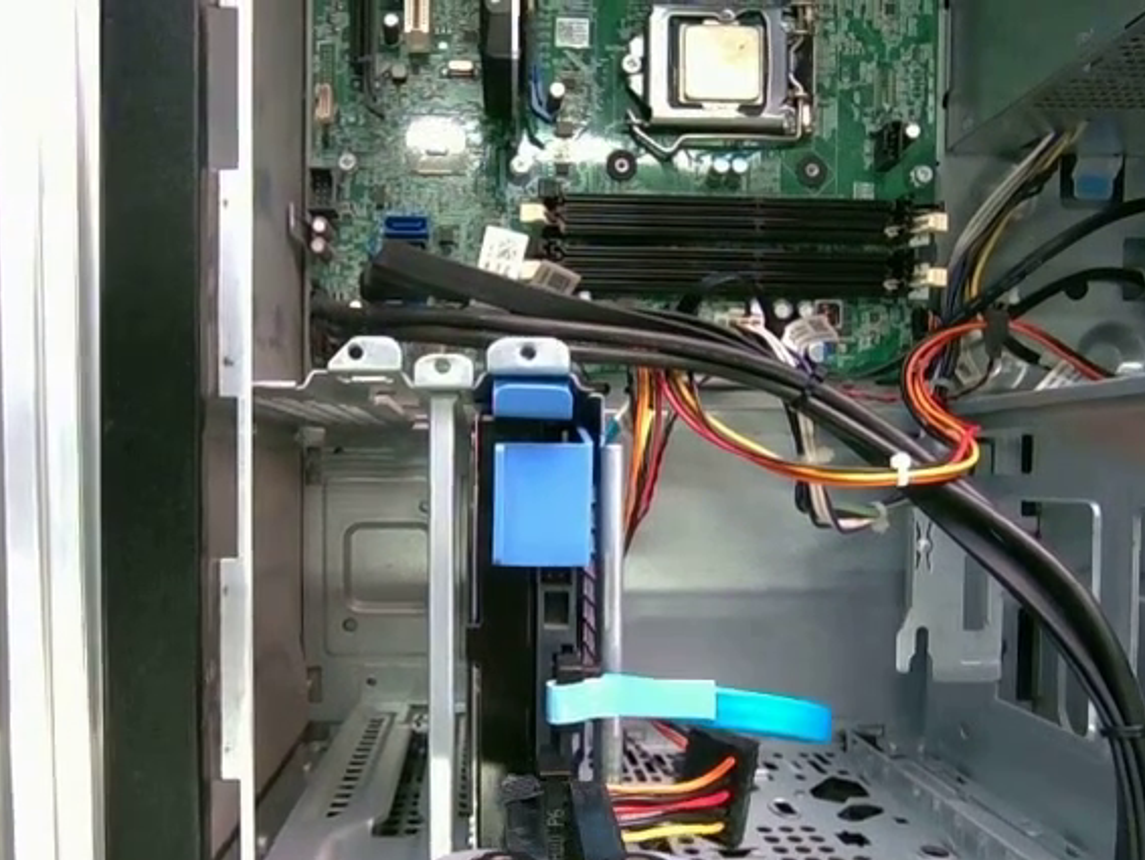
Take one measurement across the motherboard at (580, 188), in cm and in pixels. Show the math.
Real size ≈ 24.4 cm
Edge pixels: (310, 188), (935, 188)
Size in pixels = 935 - 310 = 625 px
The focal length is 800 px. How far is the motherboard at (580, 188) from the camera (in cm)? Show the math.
Distance = focal length · real size / size in pixels = 800 · 24.4 / 625 = 31.2 cm
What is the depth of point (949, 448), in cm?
26.3
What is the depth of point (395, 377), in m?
0.18
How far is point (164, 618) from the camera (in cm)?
15.1
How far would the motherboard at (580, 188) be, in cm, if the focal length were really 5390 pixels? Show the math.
Distance = focal length · real size / size in pixels = 5390 · 24.4 / 625 = 210.4 cm
